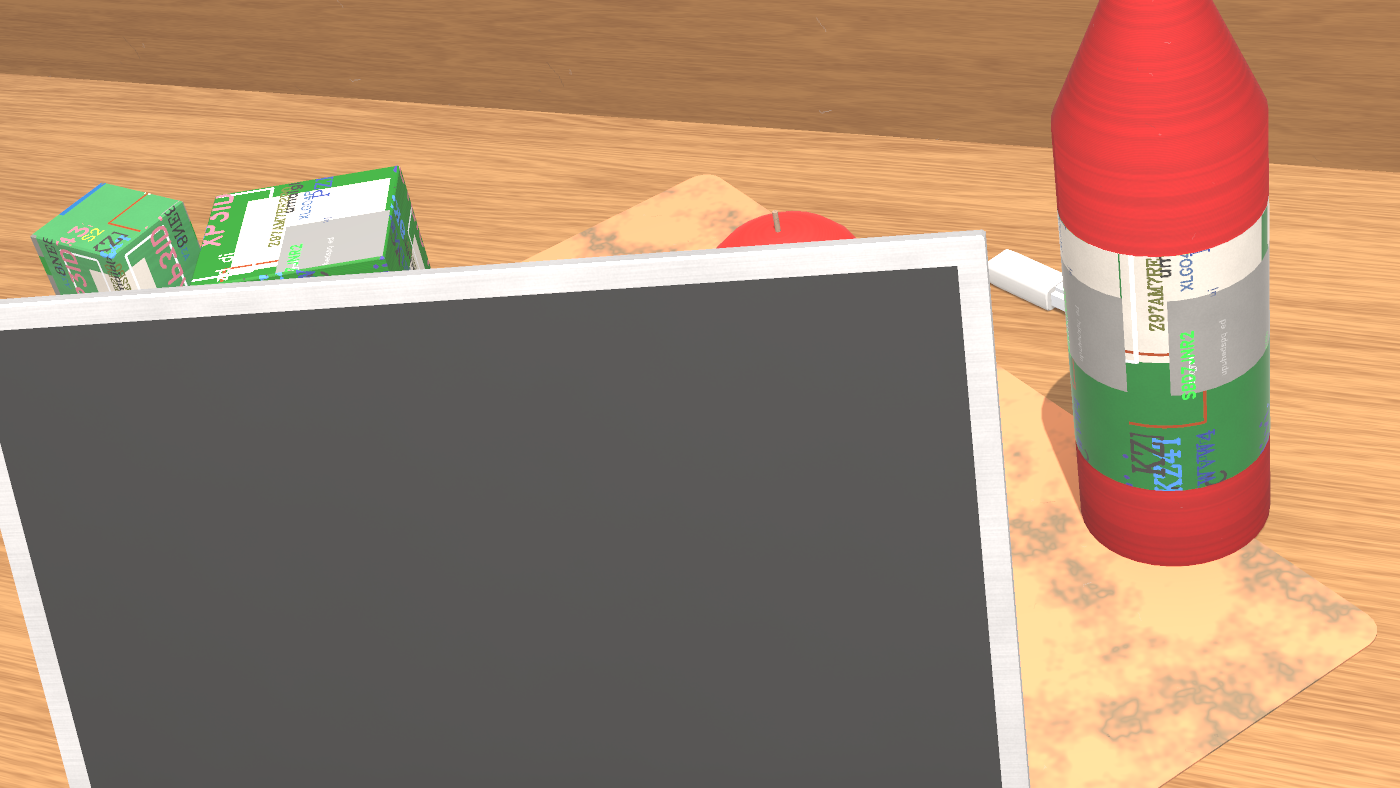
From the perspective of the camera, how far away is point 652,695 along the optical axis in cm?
72.0

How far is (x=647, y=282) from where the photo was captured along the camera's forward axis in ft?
2.180

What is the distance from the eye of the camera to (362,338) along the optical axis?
0.688 metres

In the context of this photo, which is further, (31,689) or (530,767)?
(31,689)

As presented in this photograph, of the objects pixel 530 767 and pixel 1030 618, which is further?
pixel 1030 618

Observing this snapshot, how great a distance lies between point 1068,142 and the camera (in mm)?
732

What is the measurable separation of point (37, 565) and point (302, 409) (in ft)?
0.408

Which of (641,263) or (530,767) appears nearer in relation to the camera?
(641,263)

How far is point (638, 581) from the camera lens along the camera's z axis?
704 mm

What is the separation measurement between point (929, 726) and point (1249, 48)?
0.709 m

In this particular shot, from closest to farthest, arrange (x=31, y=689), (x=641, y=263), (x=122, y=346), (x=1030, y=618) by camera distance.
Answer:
(x=641, y=263), (x=122, y=346), (x=1030, y=618), (x=31, y=689)

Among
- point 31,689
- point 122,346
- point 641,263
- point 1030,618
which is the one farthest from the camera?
point 31,689

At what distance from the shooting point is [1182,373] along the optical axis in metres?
0.765

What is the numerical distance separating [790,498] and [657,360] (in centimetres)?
6.4

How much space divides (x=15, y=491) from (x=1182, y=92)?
0.429 metres

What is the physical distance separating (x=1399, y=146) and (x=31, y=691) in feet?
2.838

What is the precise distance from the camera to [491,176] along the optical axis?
115.7 centimetres

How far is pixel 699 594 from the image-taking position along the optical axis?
702 mm

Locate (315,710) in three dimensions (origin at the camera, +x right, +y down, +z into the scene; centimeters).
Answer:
(-13.8, 11.4, 74.6)

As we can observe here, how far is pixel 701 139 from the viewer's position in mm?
1150

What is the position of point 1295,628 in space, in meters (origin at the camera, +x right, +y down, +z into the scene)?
(0.226, 0.089, 0.788)

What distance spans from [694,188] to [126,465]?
45.4cm

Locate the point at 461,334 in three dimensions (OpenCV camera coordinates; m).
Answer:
(-0.078, -0.020, 0.682)
